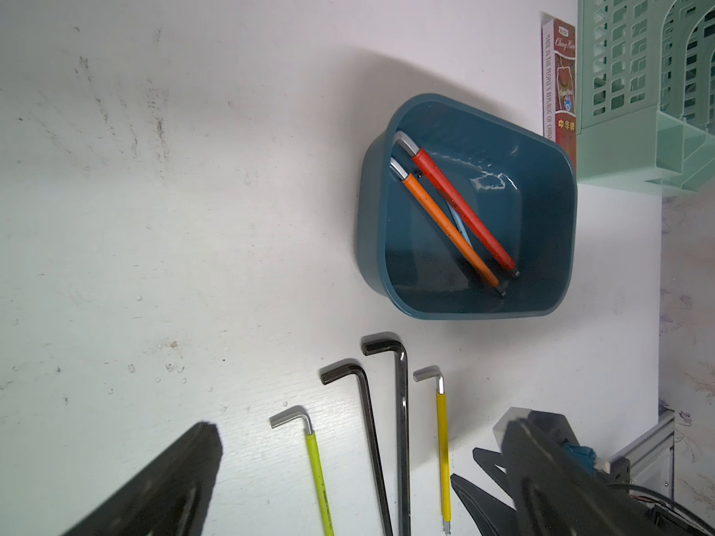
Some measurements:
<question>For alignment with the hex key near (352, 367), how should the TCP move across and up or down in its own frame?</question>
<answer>left: 1.1 centimetres and down: 11.6 centimetres</answer>
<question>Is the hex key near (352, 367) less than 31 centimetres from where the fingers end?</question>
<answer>yep</answer>
